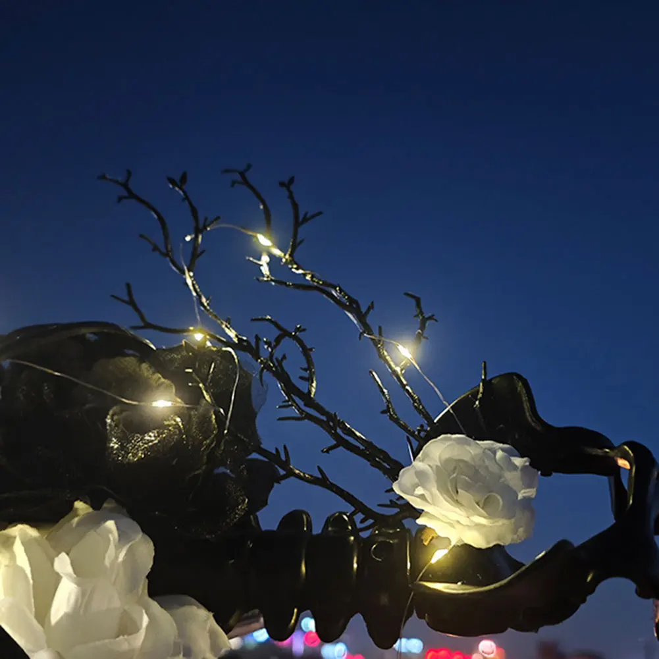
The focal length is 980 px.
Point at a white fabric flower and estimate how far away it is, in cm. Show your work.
Pixel: (471, 490)
Opposite edges: (401, 469), (533, 510)
Size in pixels = √((533 - 401)² + (510 - 469)²) = 138 px
True size ≈ 5.6 cm
Depth = focal length × true size / size in pixels = 980 × 5.6 / 138 = 39.8 cm
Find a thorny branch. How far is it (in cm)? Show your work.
Pixel: (272, 347)
Opposite edges: (130, 170), (417, 513)
Size in pixels = √((417 - 130)² + (513 - 170)²) = 447 px
True size ≈ 22.2 cm
Depth = focal length × true size / size in pixels = 980 × 22.2 / 447 = 48.7 cm
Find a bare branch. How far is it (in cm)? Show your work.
Pixel: (332, 293)
Opposite edges: (236, 170), (432, 422)
Size in pixels = √((432 - 236)² + (422 - 170)²) = 319 px
True size ≈ 16.5 cm
Depth = focal length × true size / size in pixels = 980 × 16.5 / 319 = 50.7 cm
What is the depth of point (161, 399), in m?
0.410
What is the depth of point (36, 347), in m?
0.391
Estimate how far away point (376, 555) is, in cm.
39.8
